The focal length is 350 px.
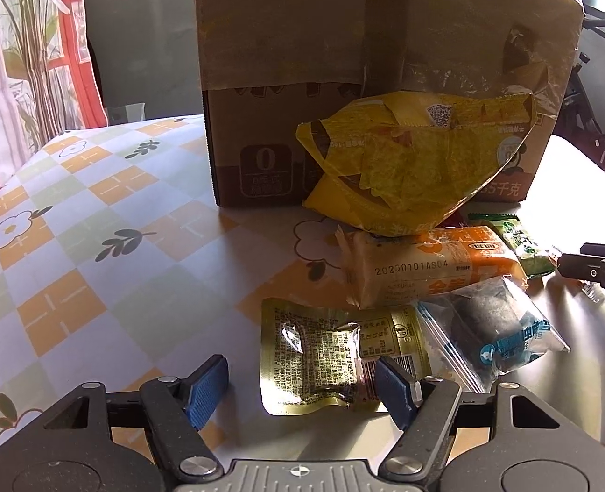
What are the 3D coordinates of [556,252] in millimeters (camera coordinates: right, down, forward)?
(220, -1, 245)

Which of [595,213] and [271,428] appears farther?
[595,213]

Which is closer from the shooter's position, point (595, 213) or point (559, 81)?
point (559, 81)

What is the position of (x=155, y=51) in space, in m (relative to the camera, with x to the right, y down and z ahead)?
(-0.572, -0.785, 1.146)

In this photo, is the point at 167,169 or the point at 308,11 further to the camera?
the point at 167,169

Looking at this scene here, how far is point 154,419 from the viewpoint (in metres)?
0.072

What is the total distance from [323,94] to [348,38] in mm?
41

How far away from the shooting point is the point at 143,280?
0.206 meters

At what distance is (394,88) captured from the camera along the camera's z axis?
209mm

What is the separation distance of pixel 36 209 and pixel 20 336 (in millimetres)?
164

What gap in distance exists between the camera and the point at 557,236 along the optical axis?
0.866 feet

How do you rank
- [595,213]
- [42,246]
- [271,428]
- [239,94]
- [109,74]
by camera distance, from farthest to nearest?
[109,74]
[595,213]
[42,246]
[239,94]
[271,428]

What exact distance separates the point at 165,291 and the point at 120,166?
0.202 metres

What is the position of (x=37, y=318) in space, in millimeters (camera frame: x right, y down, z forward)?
(-172, 42, 176)

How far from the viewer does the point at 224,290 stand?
202mm

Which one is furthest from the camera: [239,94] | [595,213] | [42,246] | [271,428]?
[595,213]

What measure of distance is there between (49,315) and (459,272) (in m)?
0.254

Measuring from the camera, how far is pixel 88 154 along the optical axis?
14.07 inches

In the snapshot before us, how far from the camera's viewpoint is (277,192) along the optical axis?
258mm

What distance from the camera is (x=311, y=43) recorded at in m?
0.188

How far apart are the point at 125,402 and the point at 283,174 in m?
0.193

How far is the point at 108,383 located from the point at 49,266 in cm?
12.3

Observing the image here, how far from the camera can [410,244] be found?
194 mm
